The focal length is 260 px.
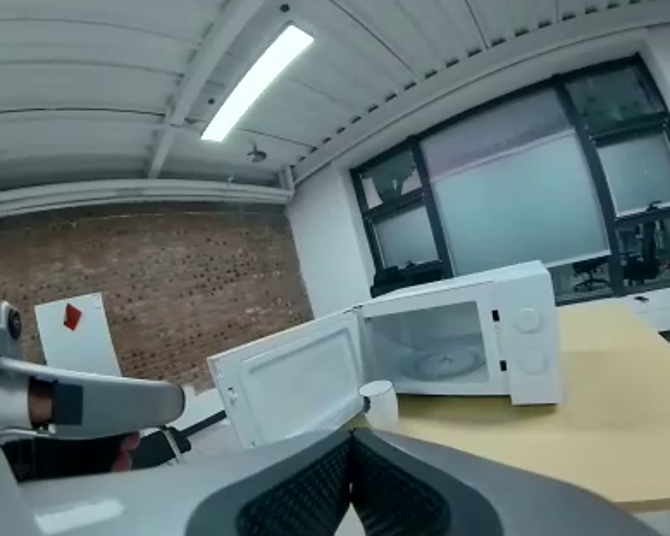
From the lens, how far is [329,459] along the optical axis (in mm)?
78

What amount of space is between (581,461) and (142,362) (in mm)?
3190

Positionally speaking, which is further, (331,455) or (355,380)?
(355,380)

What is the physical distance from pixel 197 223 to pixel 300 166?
1.56m

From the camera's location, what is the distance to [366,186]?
3435mm

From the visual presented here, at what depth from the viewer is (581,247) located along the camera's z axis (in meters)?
1.81

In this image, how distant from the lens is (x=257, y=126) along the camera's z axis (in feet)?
8.40

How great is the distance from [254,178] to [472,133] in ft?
9.00

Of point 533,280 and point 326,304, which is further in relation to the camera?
point 326,304

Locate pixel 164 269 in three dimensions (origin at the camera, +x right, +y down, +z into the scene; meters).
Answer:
(-1.902, -0.028, 2.680)

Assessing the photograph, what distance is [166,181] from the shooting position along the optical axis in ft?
8.40

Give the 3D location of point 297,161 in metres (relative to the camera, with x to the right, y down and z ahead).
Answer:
(-0.519, -1.455, 3.497)

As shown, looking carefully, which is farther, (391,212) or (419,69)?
(391,212)

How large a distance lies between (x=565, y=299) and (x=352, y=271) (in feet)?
7.86

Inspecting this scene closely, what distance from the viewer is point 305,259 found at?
386.3cm

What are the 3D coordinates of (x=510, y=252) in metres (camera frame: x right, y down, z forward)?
(1.723, -0.200, 2.272)

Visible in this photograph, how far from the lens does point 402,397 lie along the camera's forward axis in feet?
1.91

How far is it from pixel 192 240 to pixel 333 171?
193.7cm

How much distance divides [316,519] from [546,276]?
45.4 cm

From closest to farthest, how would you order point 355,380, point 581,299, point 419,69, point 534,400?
point 534,400
point 355,380
point 581,299
point 419,69

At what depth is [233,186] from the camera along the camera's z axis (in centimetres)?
308.7

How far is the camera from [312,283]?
3.82 meters

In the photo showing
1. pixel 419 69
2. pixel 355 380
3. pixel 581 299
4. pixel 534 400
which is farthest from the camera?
pixel 419 69
